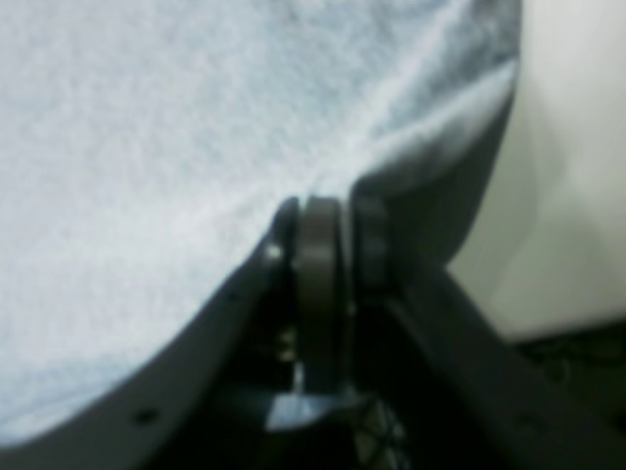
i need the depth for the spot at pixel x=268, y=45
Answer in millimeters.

Roughly 158 millimeters.

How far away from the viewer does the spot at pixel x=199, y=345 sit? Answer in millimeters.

73 millimeters from the camera.

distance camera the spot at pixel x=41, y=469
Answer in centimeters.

Approximately 5.0 centimeters.

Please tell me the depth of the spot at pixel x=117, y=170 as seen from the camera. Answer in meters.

The depth is 0.176 meters.

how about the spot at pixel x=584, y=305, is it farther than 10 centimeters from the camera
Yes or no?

yes

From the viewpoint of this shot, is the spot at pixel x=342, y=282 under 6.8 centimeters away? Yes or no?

no

